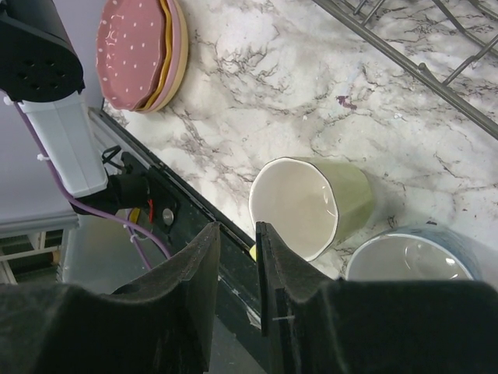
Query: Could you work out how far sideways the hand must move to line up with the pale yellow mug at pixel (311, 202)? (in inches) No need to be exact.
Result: Just about 3 in to the right.
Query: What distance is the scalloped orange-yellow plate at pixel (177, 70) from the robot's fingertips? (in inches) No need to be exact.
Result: Around 15 in, I'd say.
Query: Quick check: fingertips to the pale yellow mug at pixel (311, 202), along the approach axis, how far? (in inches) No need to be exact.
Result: The pale yellow mug at pixel (311, 202) is 5 in ahead.
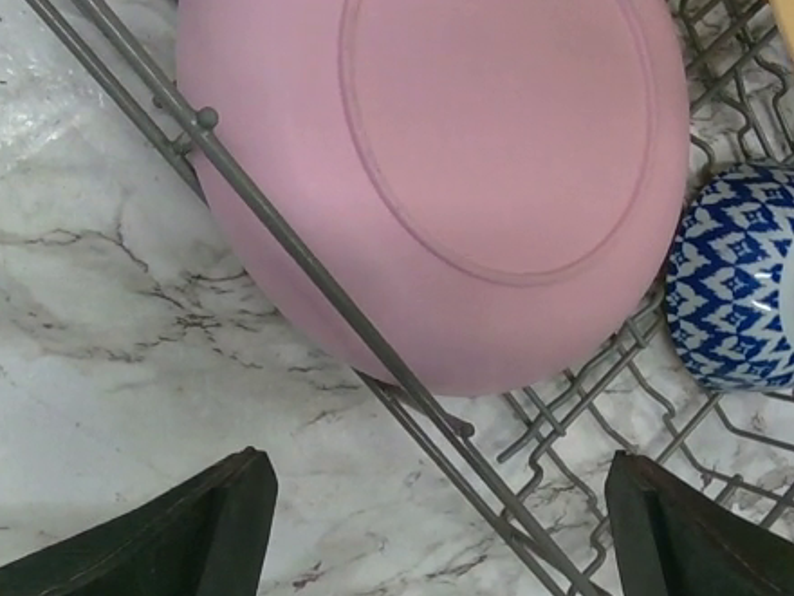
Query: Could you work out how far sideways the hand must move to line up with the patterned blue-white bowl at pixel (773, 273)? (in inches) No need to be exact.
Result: Just about 5 in to the right.
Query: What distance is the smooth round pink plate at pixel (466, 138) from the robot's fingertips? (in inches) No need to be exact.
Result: Around 5 in, I'd say.
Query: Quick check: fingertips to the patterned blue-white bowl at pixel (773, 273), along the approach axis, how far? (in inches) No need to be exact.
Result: The patterned blue-white bowl at pixel (773, 273) is 6 in ahead.
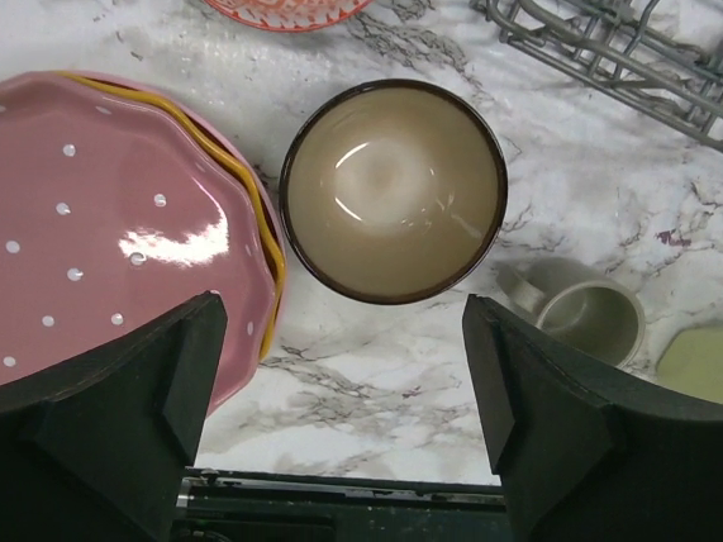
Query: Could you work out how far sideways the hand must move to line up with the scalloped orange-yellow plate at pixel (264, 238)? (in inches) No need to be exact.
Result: Just about 2 in to the left.
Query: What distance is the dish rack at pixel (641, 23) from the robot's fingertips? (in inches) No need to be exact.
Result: Around 10 in, I'd say.
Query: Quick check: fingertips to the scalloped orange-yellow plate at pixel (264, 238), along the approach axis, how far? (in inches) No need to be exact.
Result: The scalloped orange-yellow plate at pixel (264, 238) is 3 in ahead.
